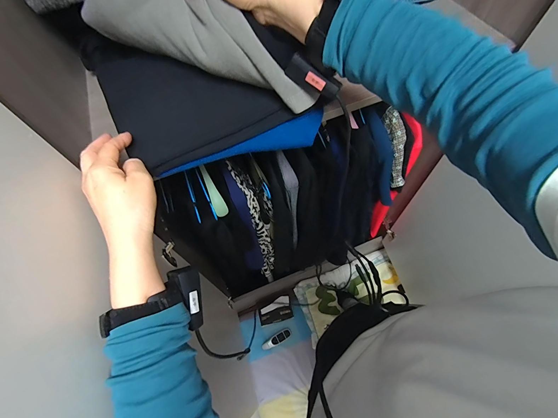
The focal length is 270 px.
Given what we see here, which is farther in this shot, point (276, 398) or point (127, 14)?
point (276, 398)

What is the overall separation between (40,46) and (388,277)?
4.295ft

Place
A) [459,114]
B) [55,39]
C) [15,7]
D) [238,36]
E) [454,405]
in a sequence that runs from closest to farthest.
[454,405] → [459,114] → [238,36] → [15,7] → [55,39]

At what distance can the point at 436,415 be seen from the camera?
0.19m

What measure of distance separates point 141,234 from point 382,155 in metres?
0.65

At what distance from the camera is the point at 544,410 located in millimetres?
148

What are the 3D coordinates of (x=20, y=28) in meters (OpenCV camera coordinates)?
(-0.333, -0.232, 0.353)

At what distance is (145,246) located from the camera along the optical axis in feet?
0.90

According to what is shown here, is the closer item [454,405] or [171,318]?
[454,405]

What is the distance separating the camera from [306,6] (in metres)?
0.28

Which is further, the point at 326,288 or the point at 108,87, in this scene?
the point at 326,288

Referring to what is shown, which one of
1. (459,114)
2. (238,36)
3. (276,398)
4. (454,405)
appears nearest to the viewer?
(454,405)

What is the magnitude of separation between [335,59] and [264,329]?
1156 millimetres

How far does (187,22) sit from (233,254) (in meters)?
0.66

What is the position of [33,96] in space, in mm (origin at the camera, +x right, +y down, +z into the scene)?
(-291, -134, 325)

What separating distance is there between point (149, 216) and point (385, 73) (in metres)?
0.27

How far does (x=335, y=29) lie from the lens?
26.7 centimetres

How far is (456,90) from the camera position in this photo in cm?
23.4

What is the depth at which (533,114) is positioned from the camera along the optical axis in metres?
0.20

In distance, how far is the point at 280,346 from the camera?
3.928ft

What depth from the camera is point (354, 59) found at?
27.5 cm

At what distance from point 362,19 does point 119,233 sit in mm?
305

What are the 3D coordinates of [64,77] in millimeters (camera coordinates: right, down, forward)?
(-327, -202, 420)
